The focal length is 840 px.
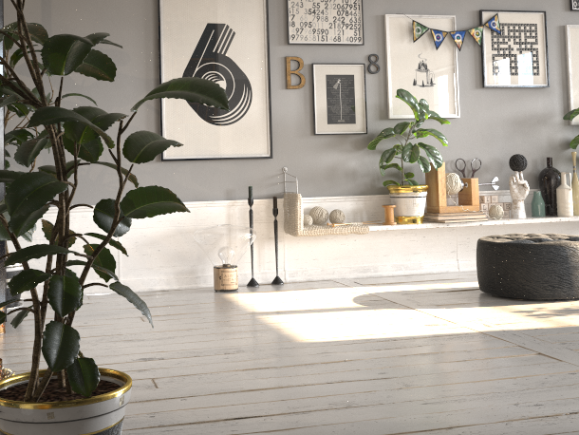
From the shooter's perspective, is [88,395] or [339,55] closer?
[88,395]

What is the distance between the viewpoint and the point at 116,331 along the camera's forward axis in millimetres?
4372

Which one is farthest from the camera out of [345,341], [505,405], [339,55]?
[339,55]

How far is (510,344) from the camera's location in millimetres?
3945

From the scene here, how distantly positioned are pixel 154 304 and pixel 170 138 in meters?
1.23

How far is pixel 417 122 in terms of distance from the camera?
6012mm

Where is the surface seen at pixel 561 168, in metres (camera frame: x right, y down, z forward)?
(2.15, -0.40, 6.80)

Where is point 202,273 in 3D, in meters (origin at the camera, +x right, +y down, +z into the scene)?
(-0.61, 0.39, 5.95)

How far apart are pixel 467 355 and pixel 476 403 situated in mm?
724

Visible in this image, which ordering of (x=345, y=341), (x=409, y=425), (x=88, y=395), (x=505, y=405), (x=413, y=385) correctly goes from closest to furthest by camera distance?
(x=88, y=395) → (x=409, y=425) → (x=505, y=405) → (x=413, y=385) → (x=345, y=341)

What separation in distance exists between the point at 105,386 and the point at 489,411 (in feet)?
4.38

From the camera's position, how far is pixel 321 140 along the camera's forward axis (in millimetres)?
6176

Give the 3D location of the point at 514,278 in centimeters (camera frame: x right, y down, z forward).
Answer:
(132, 35, 511)

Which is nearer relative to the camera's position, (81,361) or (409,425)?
(81,361)

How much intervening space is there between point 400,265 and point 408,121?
108 cm

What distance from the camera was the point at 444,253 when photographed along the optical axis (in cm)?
652

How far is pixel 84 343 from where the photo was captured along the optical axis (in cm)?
411

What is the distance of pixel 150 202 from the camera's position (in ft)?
6.73

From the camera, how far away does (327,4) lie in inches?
241

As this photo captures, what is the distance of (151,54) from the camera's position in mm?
5763

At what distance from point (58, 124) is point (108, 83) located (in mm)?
3634

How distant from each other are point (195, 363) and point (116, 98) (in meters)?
2.62

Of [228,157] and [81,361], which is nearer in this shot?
[81,361]
